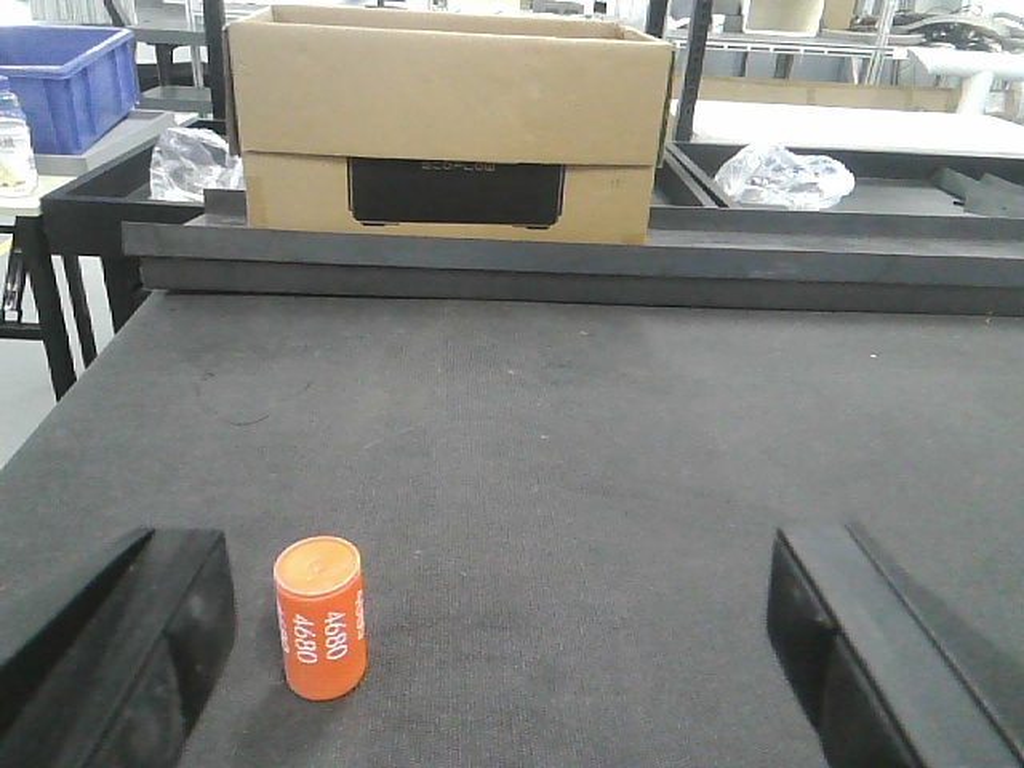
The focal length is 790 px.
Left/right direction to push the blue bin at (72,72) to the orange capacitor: right.
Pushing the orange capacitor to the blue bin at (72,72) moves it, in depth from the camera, farther
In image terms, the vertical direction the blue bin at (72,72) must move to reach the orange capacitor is down.
